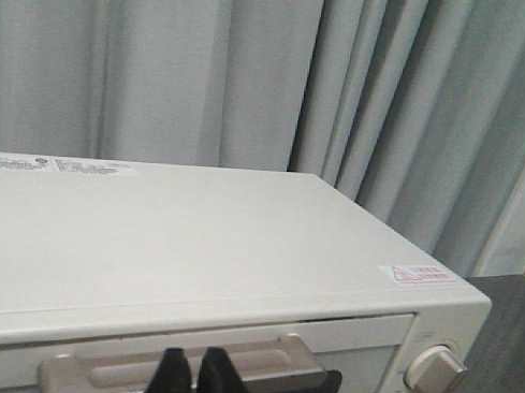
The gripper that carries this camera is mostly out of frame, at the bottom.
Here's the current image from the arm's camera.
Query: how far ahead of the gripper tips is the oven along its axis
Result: About 11.9 cm
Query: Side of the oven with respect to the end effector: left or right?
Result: Left
